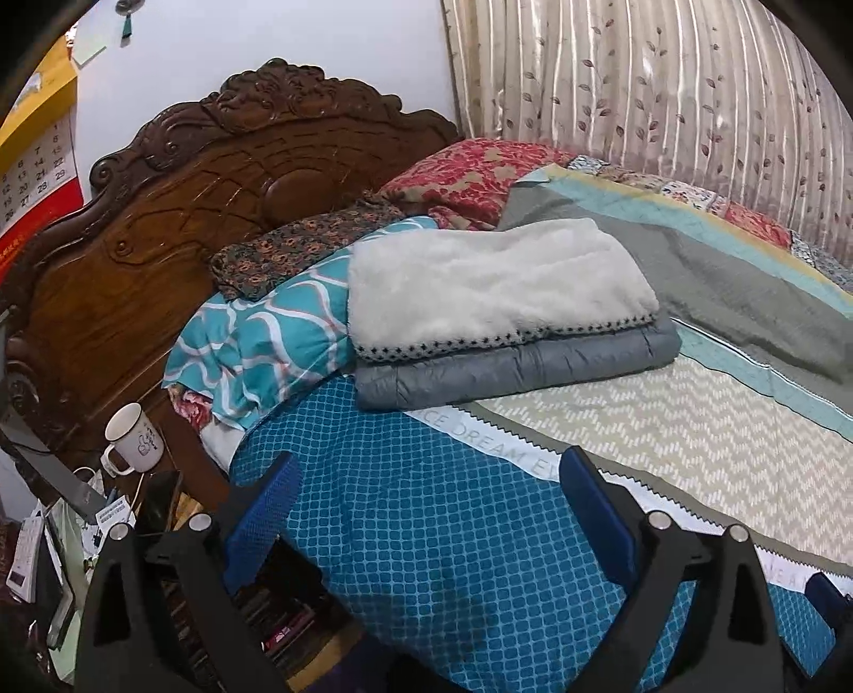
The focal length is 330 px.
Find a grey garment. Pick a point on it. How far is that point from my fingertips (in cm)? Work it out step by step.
Where the fingertips would meet: pixel (425, 446), depth ~ 13.1 cm
Grey garment: pixel (466, 376), depth ~ 47.0 cm
Ahead = object depth - fingertip depth = 47.0 - 13.1 = 33.9 cm
Right of the fingertips ~ 5.9 cm
Down from the fingertips ~ -1.2 cm
Straight-line distance = sqrt(ahead**2 + right**2 + down**2) = sqrt(33.9**2 + 5.9**2 + (-1.2)**2) = 34.4 cm
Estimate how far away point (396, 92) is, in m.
0.899
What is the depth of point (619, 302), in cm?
45.8
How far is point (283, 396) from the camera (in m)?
0.480
